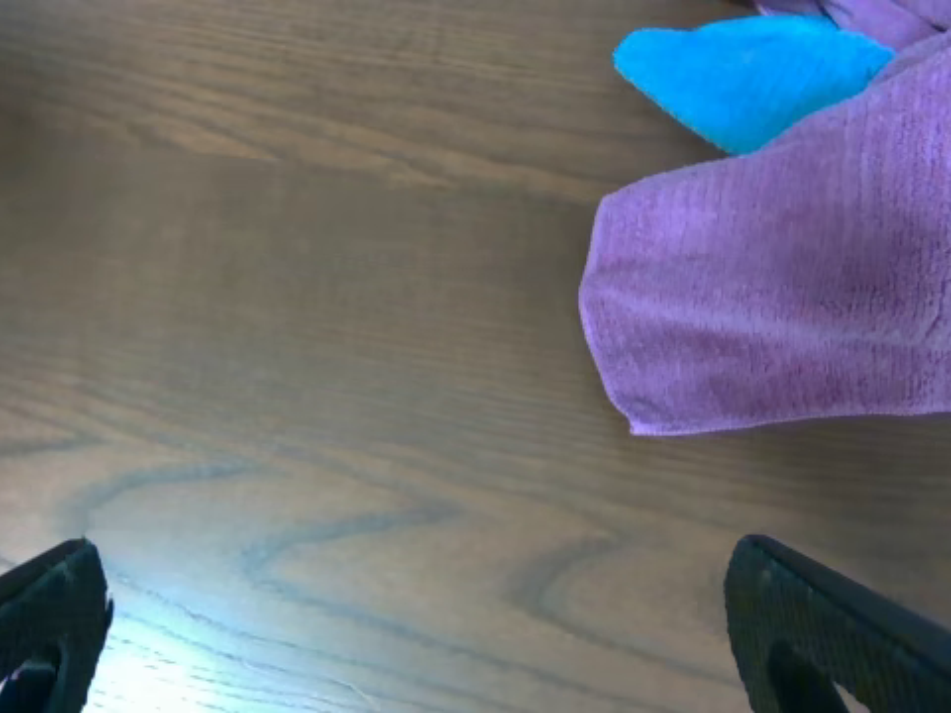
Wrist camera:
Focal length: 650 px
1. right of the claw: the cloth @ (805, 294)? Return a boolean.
True
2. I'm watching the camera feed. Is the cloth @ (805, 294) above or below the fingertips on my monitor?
Above
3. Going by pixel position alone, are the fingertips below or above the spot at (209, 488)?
Below
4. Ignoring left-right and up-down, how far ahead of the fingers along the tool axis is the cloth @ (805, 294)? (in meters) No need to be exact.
0.20
